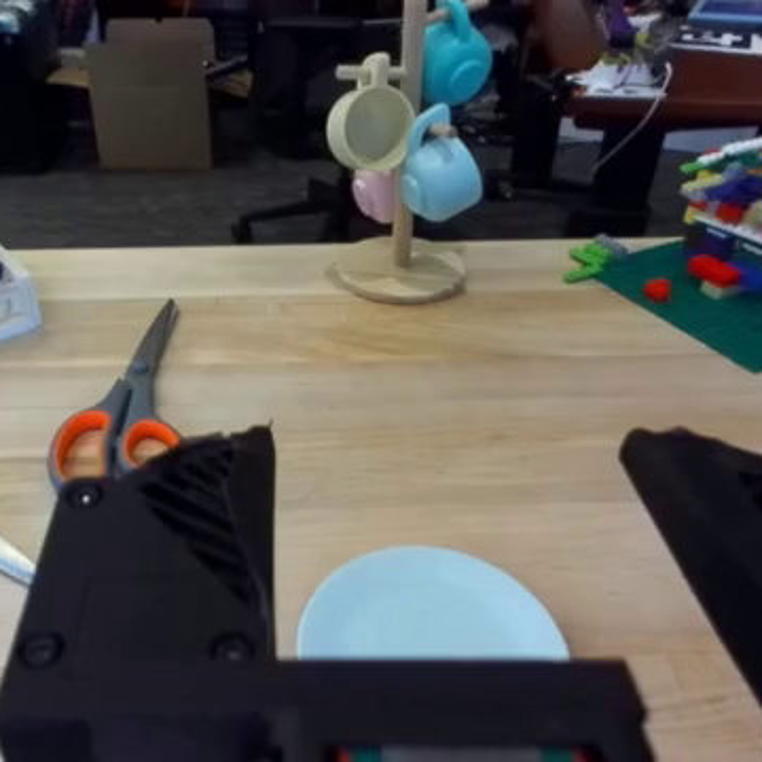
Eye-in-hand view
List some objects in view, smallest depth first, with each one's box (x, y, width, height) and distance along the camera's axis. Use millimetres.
1. light blue plate: [296, 546, 271, 114]; 353 mm
2. orange and black scissors: [49, 301, 133, 190]; 461 mm
3. blue mug: [400, 104, 83, 118]; 517 mm
4. cream mug: [326, 53, 89, 118]; 517 mm
5. blue mug: [423, 0, 68, 106]; 566 mm
6. cardboard box: [87, 19, 127, 150]; 2927 mm

